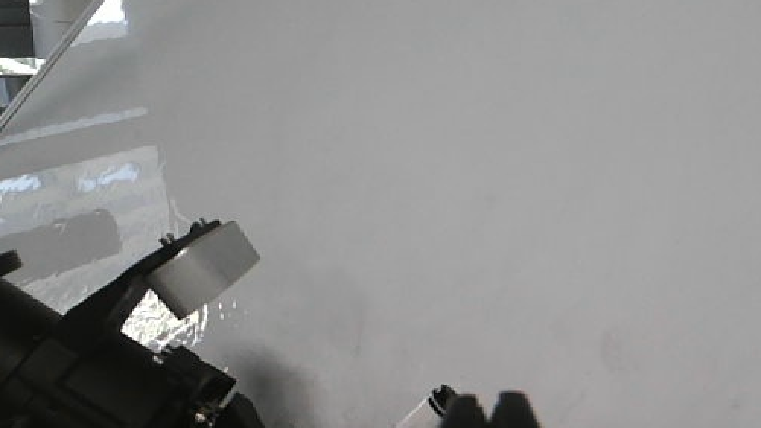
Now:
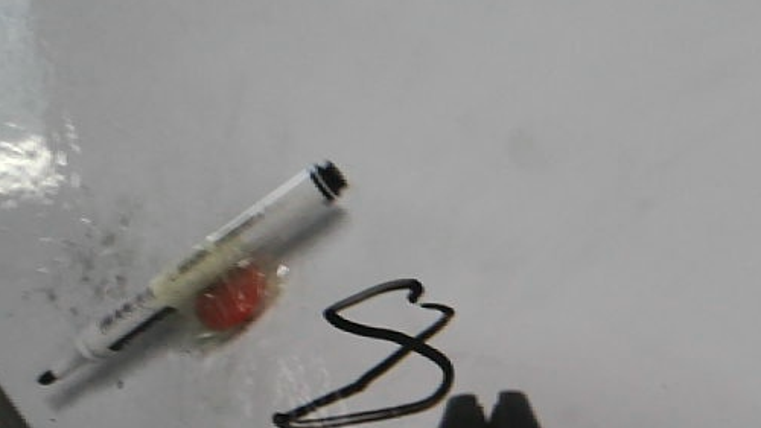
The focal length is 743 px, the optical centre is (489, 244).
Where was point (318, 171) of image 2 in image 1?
[434, 395]
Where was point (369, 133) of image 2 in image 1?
[475, 347]
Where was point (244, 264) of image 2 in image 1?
out of view
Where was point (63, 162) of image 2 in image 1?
hidden
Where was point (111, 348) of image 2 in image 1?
out of view
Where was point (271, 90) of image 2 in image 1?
[388, 312]
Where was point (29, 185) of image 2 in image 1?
hidden
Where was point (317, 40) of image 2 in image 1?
[421, 262]
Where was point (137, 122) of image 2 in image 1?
[282, 351]
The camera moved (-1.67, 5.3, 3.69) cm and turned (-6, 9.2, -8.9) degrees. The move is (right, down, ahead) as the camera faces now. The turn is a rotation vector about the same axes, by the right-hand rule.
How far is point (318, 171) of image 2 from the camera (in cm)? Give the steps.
Match in image 1: (434, 395)
Lens distortion: small
Corrected for the turn = (434, 395) rotated by (6, -9.2, 8.9) degrees = (296, 299)
Shift in y = 299 − 171 = 128 px
Pixels from centre = 299 − 244 = 55 px
Depth = (focal length × move down − pixels from centre × move ahead) / shift = (743 × 5.3 − 55 × 3.69) / 128 = (3937.9 − 202.95) / 128 = 3734.95 / 128 = 29.2 cm
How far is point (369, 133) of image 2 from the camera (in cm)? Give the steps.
Match in image 1: (475, 347)
Lens distortion: small
Corrected for the turn = (475, 347) rotated by (6, -9.2, 8.9) degrees = (345, 257)
Shift in y = 257 − 133 = 124 px
Pixels from centre = 257 − 244 = 13 px
Depth = (focal length × move down − pixels from centre × move ahead) / shift = (743 × 5.3 − 13 × 3.69) / 124 = (3937.9 − 47.97) / 124 = 3889.93 / 124 = 31.4 cm
